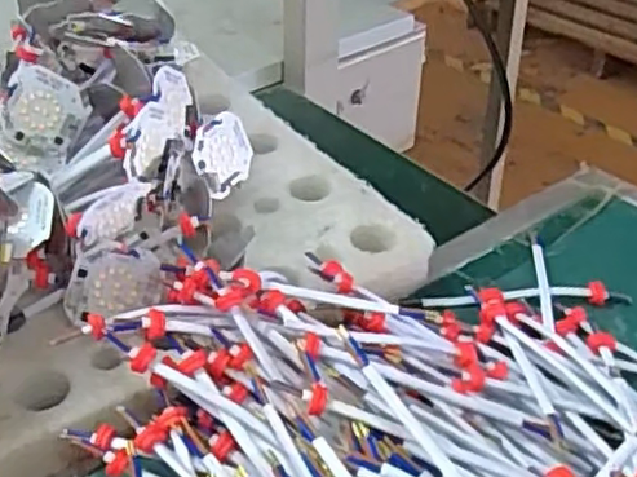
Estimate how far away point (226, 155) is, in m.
0.511
